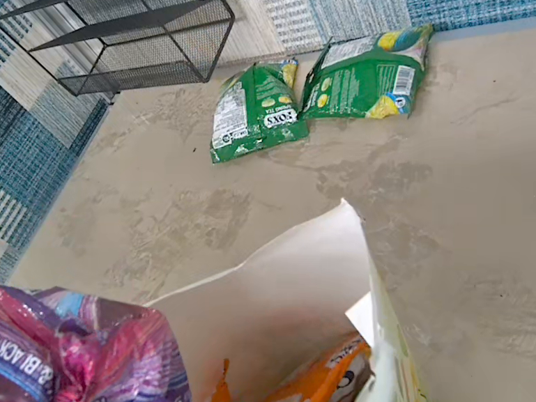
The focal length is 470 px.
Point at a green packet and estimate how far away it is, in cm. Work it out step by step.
Position in the image: (364, 81)
Endpoints: (311, 71), (424, 71)
Size in the image = 424 - 311 = 113 px
Actual size ≈ 14.5 cm
Distance from the camera = focal length * actual size / size in the image = 470 * 14.5 / 113 = 60.3 cm
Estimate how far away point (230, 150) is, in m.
0.647
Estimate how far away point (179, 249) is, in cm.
62.0
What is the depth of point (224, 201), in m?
0.625
